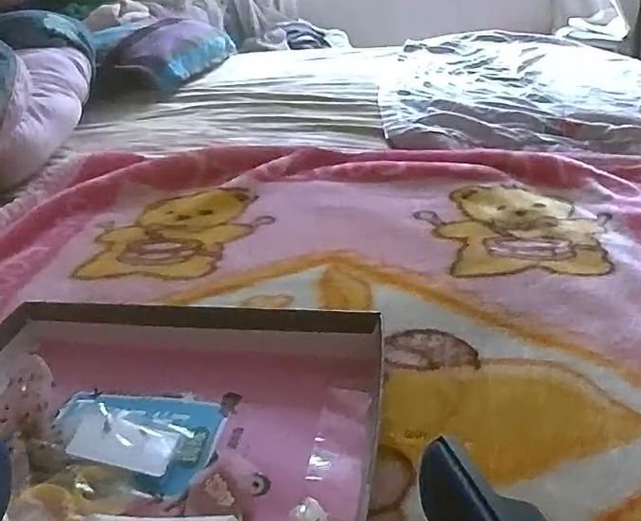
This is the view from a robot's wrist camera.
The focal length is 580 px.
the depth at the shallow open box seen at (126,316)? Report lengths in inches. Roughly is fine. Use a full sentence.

Looking through the camera, the shallow open box seen at (126,316) is about 17 inches away.

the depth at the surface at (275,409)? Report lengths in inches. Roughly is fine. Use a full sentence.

Looking through the camera, the surface at (275,409) is about 15 inches away.

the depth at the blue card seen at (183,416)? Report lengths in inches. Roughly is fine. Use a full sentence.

Looking through the camera, the blue card seen at (183,416) is about 15 inches away.

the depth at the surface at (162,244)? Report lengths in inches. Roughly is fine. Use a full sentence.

Looking through the camera, the surface at (162,244) is about 24 inches away.

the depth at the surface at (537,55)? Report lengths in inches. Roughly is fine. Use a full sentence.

Looking through the camera, the surface at (537,55) is about 57 inches away.

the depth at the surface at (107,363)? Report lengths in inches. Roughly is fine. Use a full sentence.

Looking through the camera, the surface at (107,363) is about 17 inches away.

